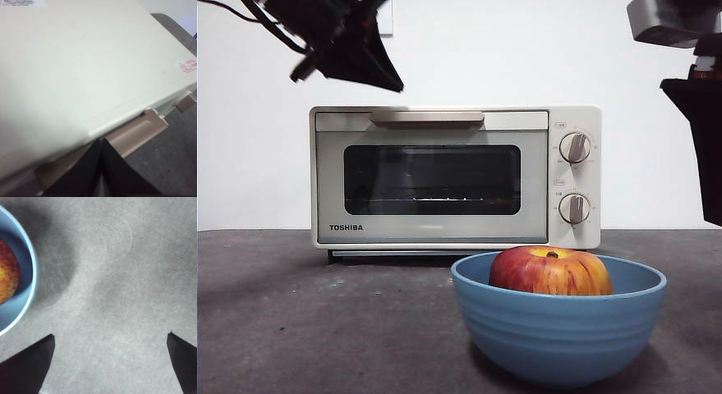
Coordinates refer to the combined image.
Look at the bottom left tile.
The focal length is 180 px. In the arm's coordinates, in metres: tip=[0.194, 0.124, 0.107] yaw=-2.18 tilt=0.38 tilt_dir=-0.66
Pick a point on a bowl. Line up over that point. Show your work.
Bowl: at (24, 259)
Spot straight below the gripper: (110, 321)
Error right in the image ≈ -0.089 m
Error up in the image ≈ 0.067 m
Image right, in the arm's axes = (cos(yaw), sin(yaw)) = (cos(-2.18), sin(-2.18)) = (-0.572, -0.820)
Image up, in the arm's axes = (-sin(yaw), cos(yaw)) = (0.820, -0.572)
Move = error right · image right + error up · image up = -0.089 · (-0.572, -0.820) + 0.067 · (0.820, -0.572) = (0.106, 0.035) m
New position = tip + move = (0.194, 0.124) + (0.106, 0.035) = (0.300, 0.159) m
Length of the move = √(0.106² + 0.035²) = 0.112 m
Lined up to begin with (within 0.02 m)? 0.112 ≥ 0.02, so no
